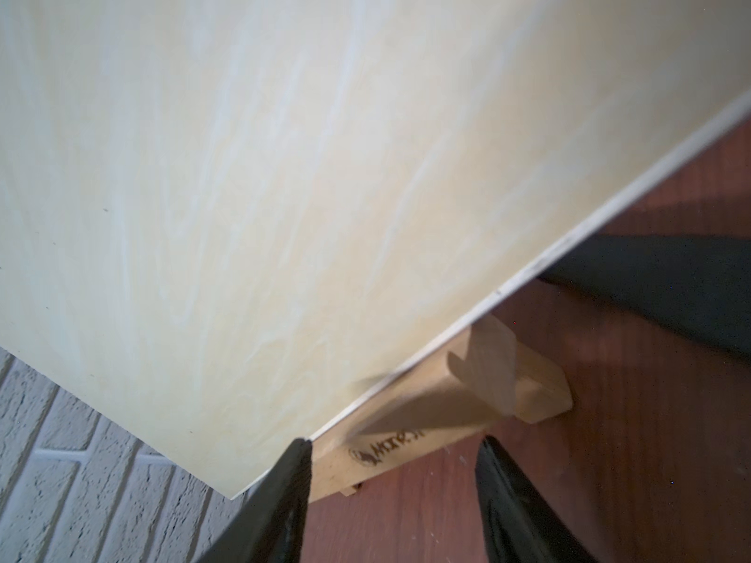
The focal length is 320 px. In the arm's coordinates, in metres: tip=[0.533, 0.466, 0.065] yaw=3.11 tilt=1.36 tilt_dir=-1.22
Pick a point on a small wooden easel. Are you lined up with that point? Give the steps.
Small wooden easel: pixel (425, 413)
Going straight down, the gripper lands at: (405, 458)
Error right in the picture ≈ 0.018 m
Error up in the picture ≈ 0.007 m
Picture right, in the arm's axes = (cos(yaw), sin(yaw)) = (cos(3.11), sin(3.11)) = (-1.000, 0.032)
Picture up, in the arm's axes = (-sin(yaw), cos(yaw)) = (-0.032, -1.000)
Move = error right × picture right + error up × picture up = 0.018 × (-1.000, 0.032) + 0.007 × (-0.032, -1.000) = (-0.018, -0.006) m
New position = tip + move = (0.533, 0.466) + (-0.018, -0.006) = (0.515, 0.460) m
Length of the move = √((-0.018)² + (-0.006)²) = 0.019 m
Lined up (within 0.02 m)? 0.019 < 0.02, so yes
